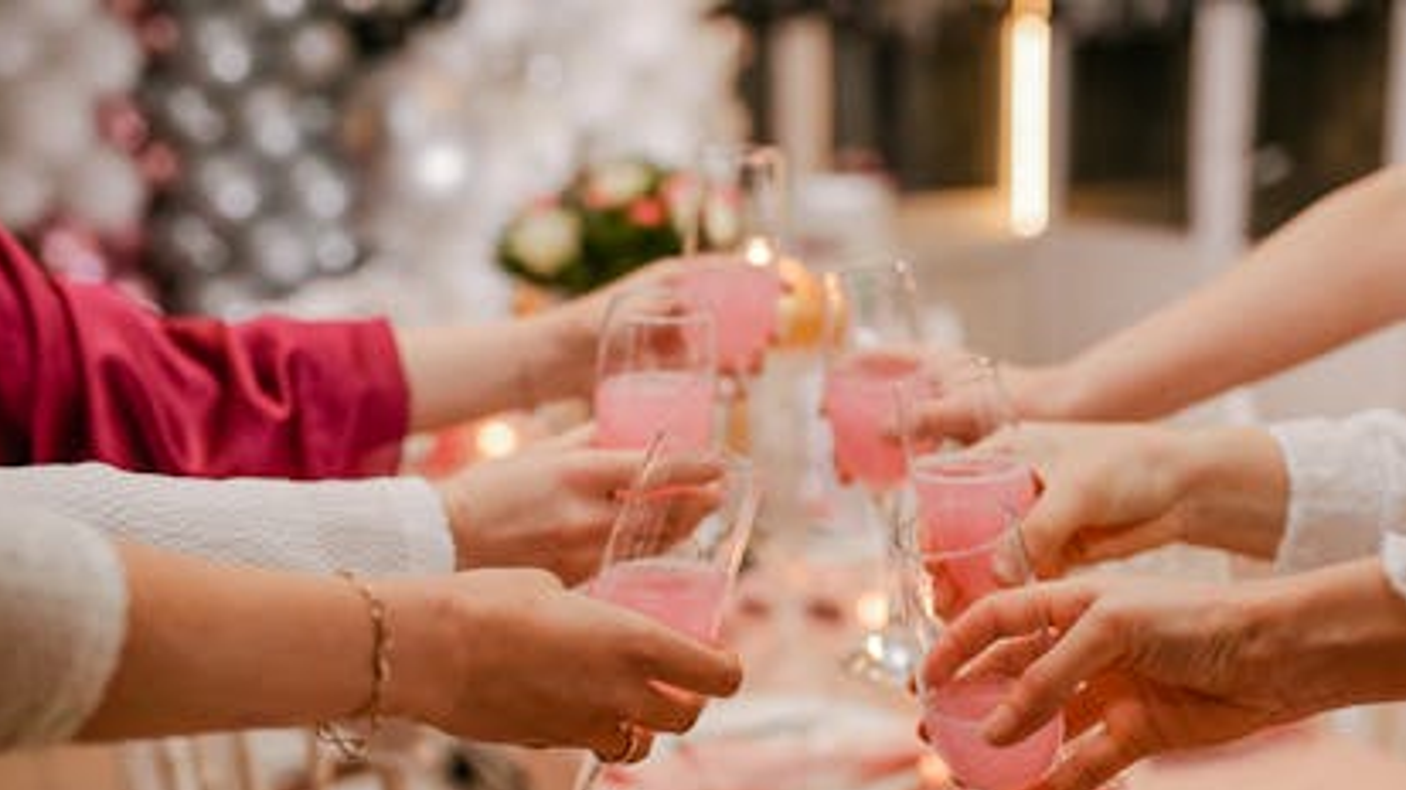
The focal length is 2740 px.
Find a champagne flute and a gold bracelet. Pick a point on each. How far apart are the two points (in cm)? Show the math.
Champagne flute: pixel (675, 594), depth ≈ 110.9 cm
Gold bracelet: pixel (376, 679), depth ≈ 103.1 cm
Difference in the image plane ≈ 11.4 cm
Depth difference = 110.9 − 103.1 = 7.8 cm
Distance = √(difference in the image plane² + depth difference²) = √(11.4² + 7.8²) = 13.8 cm
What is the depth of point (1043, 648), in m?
1.072
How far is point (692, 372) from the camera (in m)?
1.284
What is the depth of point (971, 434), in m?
1.247
